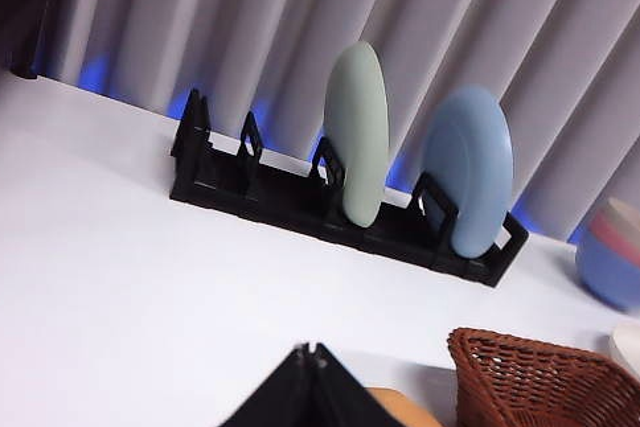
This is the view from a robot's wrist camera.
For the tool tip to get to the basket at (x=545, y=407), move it 7.6 in to the right, 9.1 in down and 11.9 in forward.
